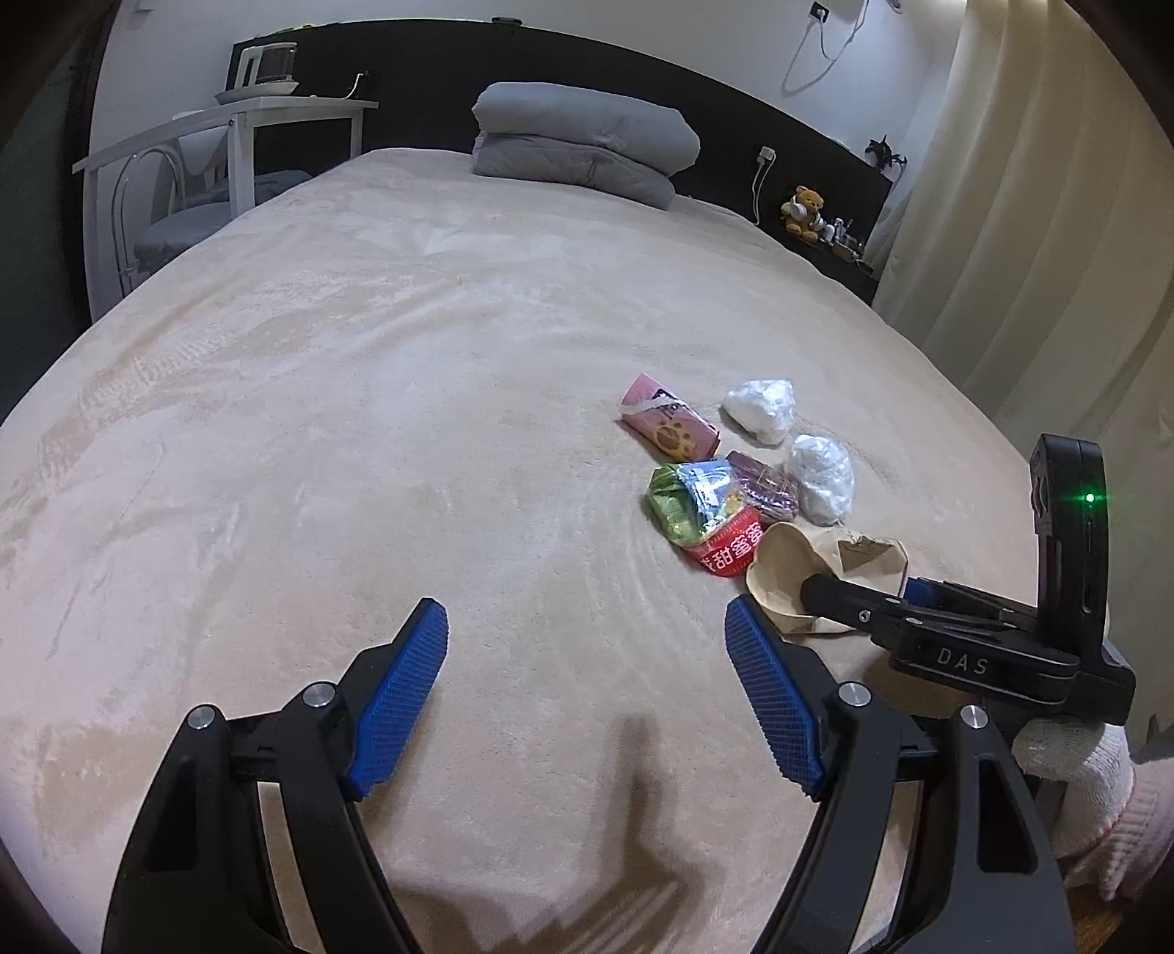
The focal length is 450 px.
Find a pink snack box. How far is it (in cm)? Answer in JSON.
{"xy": [654, 412], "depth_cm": 27.1}
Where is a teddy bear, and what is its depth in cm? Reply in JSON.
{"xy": [800, 213], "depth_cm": 159.2}
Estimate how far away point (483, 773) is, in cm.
12.3
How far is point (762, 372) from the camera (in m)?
0.404
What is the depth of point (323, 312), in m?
0.290
